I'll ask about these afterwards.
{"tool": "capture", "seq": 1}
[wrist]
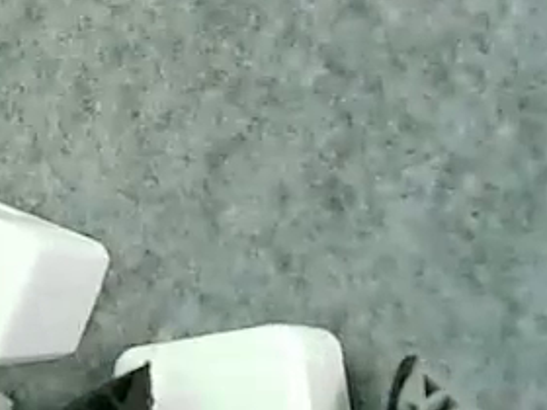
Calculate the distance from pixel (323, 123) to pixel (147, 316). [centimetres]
4.1
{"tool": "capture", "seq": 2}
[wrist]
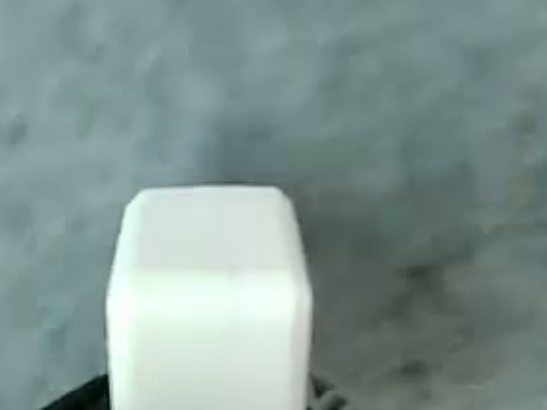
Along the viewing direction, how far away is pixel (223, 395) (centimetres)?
9.6
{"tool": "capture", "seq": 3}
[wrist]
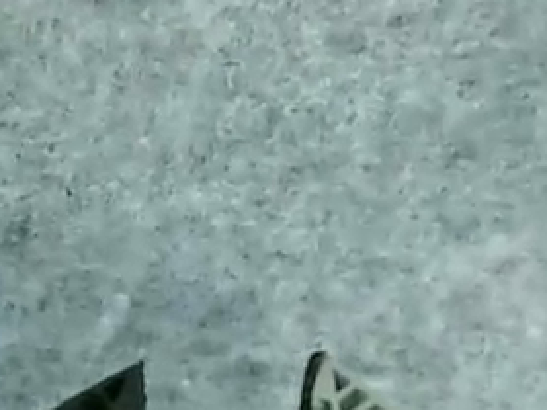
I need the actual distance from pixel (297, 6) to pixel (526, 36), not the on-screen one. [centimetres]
3.3
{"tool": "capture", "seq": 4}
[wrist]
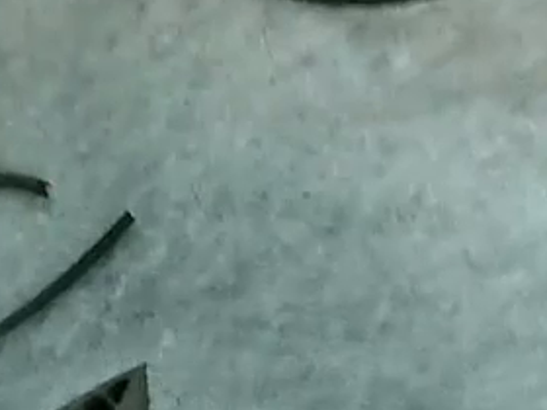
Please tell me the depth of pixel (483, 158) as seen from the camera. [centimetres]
24.3
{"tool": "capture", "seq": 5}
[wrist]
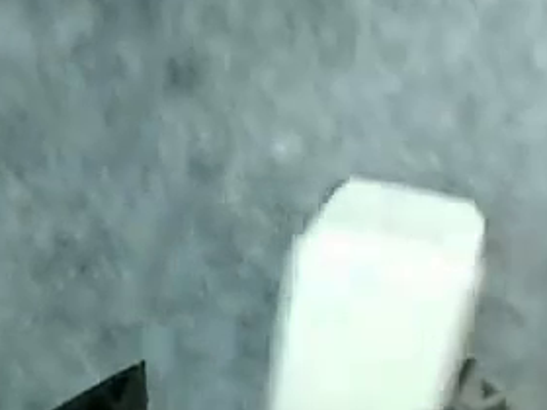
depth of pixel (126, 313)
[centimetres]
14.0
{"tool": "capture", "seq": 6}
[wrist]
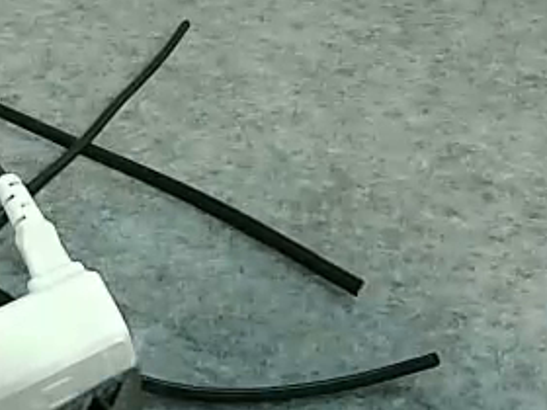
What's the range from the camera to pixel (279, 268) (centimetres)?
25.5
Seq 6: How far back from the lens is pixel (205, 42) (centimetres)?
33.4
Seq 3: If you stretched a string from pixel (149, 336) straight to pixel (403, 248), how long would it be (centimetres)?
4.1
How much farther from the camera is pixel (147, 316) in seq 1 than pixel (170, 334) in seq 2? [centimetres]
4.7
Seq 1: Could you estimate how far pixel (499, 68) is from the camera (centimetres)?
13.1
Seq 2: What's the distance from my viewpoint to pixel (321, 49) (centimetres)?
10.9
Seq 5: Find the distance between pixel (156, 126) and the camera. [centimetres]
13.3
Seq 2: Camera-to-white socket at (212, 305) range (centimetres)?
9.1
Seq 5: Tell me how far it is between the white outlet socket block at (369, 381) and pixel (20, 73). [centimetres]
6.8
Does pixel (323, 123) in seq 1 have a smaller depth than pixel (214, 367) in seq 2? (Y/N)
N
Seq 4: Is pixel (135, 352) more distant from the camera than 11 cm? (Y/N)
Y
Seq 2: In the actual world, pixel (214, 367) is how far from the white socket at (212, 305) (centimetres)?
0.8
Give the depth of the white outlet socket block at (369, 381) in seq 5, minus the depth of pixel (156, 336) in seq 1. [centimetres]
-2.6
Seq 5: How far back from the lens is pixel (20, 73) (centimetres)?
13.2
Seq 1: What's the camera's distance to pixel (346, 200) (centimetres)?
13.4
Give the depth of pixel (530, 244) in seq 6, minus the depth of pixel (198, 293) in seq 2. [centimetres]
18.3
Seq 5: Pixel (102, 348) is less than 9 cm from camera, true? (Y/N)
N
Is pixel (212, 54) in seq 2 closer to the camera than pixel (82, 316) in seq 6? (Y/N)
Y
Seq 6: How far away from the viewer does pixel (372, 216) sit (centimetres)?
27.5
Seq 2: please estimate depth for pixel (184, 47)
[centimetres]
11.0
